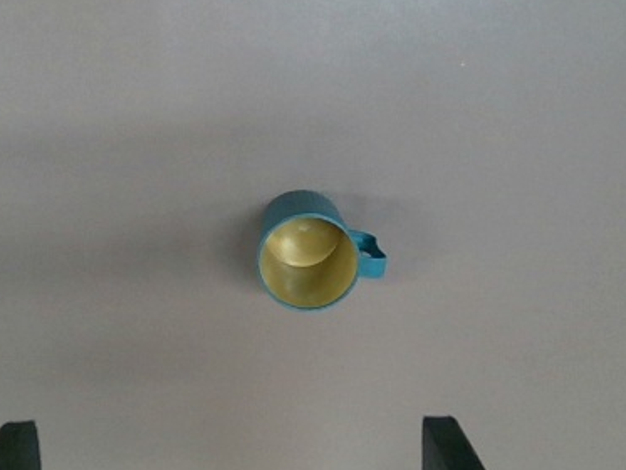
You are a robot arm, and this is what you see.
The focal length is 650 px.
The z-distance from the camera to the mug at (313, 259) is 596 millimetres.
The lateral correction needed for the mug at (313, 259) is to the right.
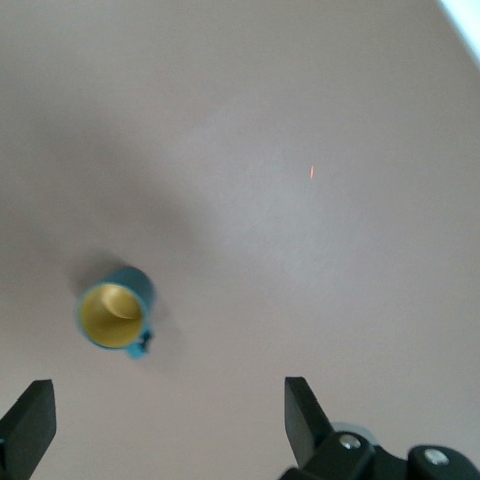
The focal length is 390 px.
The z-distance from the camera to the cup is 529 millimetres.
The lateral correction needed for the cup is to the left.
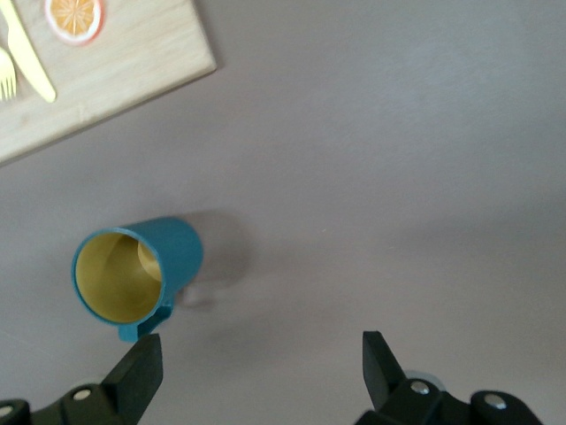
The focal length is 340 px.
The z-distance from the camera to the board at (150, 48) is 326 millimetres.
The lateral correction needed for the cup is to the left.
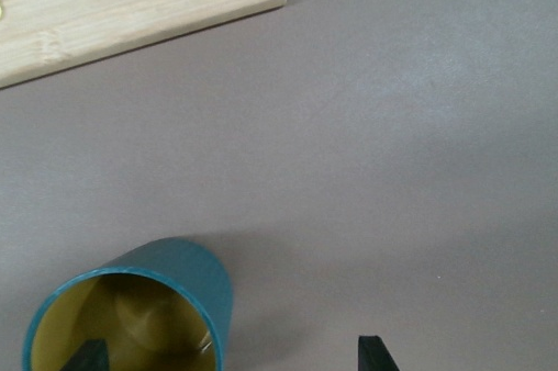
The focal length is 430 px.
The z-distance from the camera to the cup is 264 millimetres.
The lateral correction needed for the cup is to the left.
